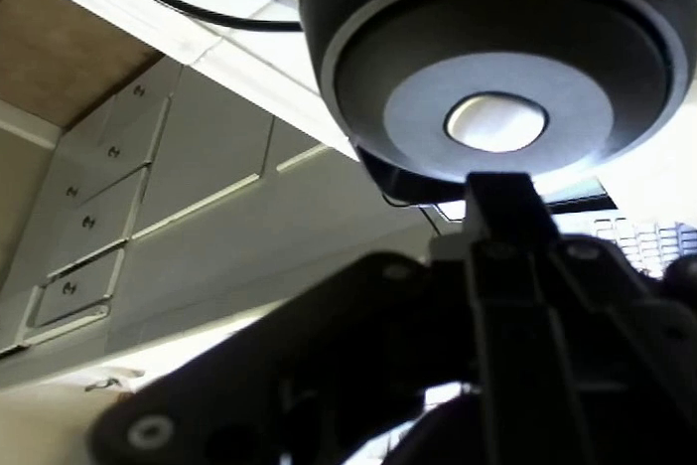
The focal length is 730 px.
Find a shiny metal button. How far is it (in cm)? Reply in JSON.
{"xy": [494, 123], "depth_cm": 20.5}
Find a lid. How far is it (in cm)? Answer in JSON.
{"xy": [502, 65], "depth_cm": 18.3}
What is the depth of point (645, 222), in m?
0.654
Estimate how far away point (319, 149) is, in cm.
119.9
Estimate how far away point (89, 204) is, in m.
1.932
